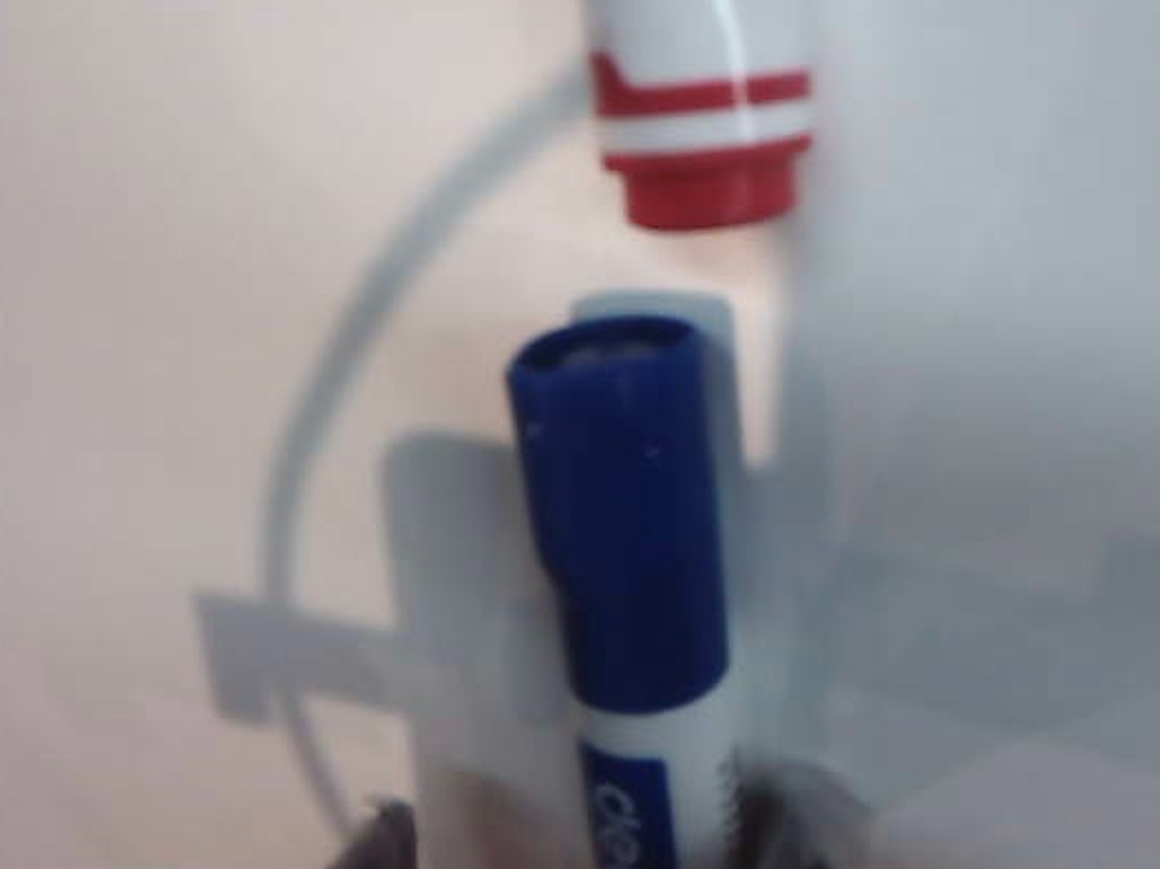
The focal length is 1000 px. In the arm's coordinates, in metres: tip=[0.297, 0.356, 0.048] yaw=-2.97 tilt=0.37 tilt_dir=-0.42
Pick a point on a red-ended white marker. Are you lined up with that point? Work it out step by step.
Red-ended white marker: pixel (699, 40)
Where the gripper would land: (594, 806)
Offset right in the picture ≈ 0.011 m
Offset up in the picture ≈ 0.068 m
Picture right, in the arm's axes = (cos(yaw), sin(yaw)) = (cos(-2.97), sin(-2.97)) = (-0.985, -0.171)
Picture up, in the arm's axes = (-sin(yaw), cos(yaw)) = (0.171, -0.985)
Move = offset right * picture right + offset up * picture up = 0.011 * (-0.985, -0.171) + 0.068 * (0.171, -0.985) = (0.001, -0.069) m
New position = tip + move = (0.297, 0.356) + (0.001, -0.069) = (0.298, 0.287) m
Length of the move = sqrt(0.001^2 + (-0.069)^2) = 0.069 m
Lined up (within 0.02 m)? 0.069 >= 0.02, so no
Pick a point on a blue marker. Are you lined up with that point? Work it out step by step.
Blue marker: pixel (604, 394)
Where the gripper would land: (594, 806)
Offset right in the picture ≈ 0.003 m
Offset up in the picture ≈ 0.043 m
Picture right, in the arm's axes = (cos(yaw), sin(yaw)) = (cos(-2.97), sin(-2.97)) = (-0.985, -0.171)
Picture up, in the arm's axes = (-sin(yaw), cos(yaw)) = (0.171, -0.985)
Move = offset right * picture right + offset up * picture up = 0.003 * (-0.985, -0.171) + 0.043 * (0.171, -0.985) = (0.004, -0.043) m
New position = tip + move = (0.297, 0.356) + (0.004, -0.043) = (0.301, 0.313) m
Length of the move = sqrt(0.004^2 + (-0.043)^2) = 0.043 m
Lined up (within 0.02 m)? 0.043 >= 0.02, so no
